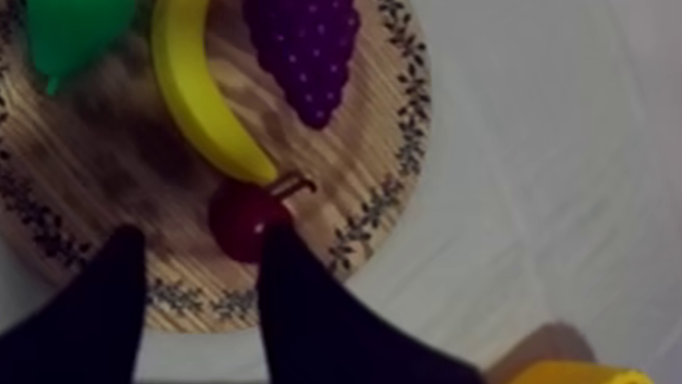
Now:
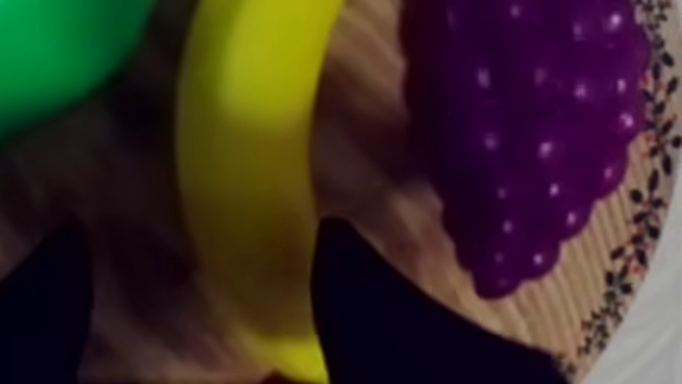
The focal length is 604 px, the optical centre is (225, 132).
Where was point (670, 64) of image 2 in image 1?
[401, 7]
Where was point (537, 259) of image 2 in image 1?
[329, 96]
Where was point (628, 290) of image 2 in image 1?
[420, 133]
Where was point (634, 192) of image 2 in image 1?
[400, 77]
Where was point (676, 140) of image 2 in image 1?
[420, 45]
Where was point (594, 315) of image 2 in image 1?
[401, 149]
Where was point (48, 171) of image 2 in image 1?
[98, 91]
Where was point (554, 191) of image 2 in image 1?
[317, 53]
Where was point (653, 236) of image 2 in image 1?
[425, 100]
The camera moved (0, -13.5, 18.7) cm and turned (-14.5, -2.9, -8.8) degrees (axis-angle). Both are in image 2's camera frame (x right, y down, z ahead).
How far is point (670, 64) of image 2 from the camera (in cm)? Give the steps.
Match in image 1: (401, 7)
Lens distortion: too large to triangulate
Depth ≈ 17.0 cm
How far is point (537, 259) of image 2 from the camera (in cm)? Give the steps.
Match in image 1: (329, 96)
Lens distortion: too large to triangulate
Depth ≈ 15.2 cm
